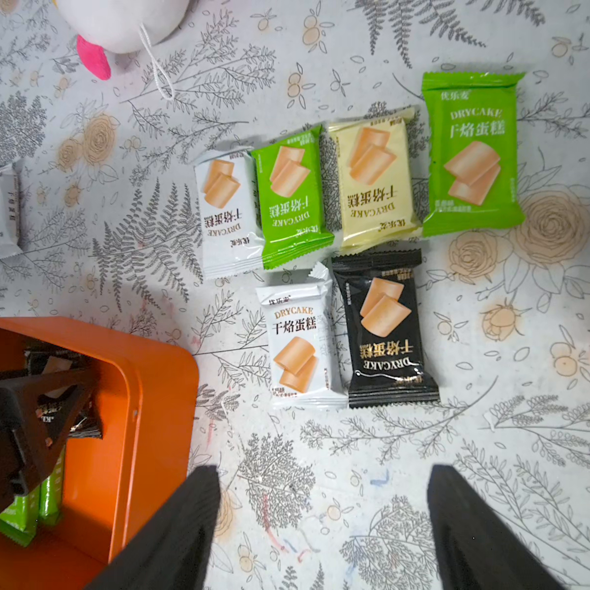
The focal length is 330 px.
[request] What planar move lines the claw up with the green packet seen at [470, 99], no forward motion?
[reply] right: 7.9 cm / up: 9.6 cm
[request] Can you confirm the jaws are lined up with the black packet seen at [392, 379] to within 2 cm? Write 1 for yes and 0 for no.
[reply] 0
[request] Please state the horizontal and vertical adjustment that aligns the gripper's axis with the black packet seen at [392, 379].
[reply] right: 3.9 cm / down: 4.1 cm
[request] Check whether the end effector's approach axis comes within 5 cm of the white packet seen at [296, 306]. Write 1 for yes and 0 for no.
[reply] 1
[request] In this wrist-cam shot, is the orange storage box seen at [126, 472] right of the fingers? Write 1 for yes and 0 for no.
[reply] 0
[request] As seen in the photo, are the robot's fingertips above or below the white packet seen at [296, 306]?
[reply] below
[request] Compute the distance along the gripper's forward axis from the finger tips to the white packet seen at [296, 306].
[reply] about 12.6 cm
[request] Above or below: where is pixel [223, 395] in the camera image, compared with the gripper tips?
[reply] above
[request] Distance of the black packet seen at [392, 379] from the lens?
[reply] about 19.4 cm
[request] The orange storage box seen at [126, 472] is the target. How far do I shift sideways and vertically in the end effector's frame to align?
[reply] left: 12.3 cm / down: 9.5 cm
